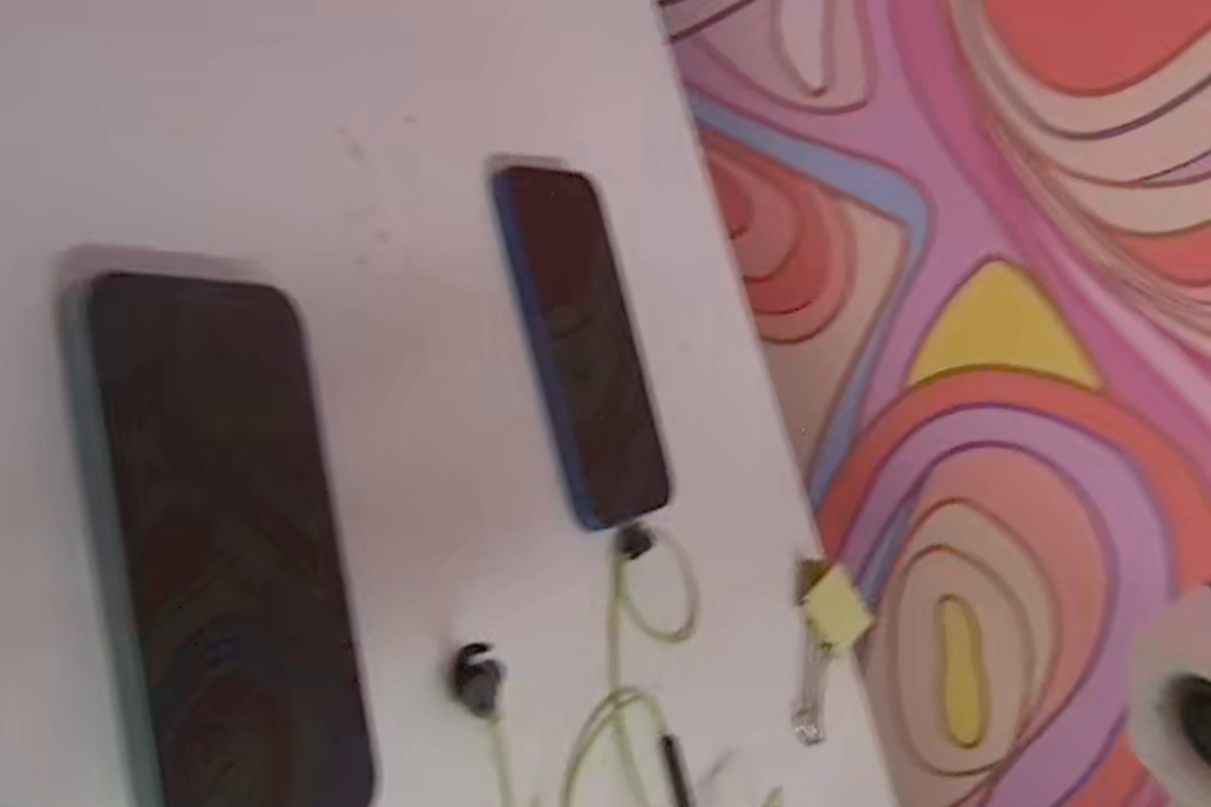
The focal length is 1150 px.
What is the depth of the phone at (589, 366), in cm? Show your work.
Real span ≈ 14.5 cm
Edge pixels: (538, 166), (629, 519)
Span in pixels = √((629 - 538)² + (519 - 166)²) = 365 px
Depth = focal length · real span / span in pixels = 1150 · 14.5 / 365 = 45.7 cm
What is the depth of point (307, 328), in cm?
35.6
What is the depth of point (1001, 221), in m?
0.68
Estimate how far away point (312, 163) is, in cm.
37.6
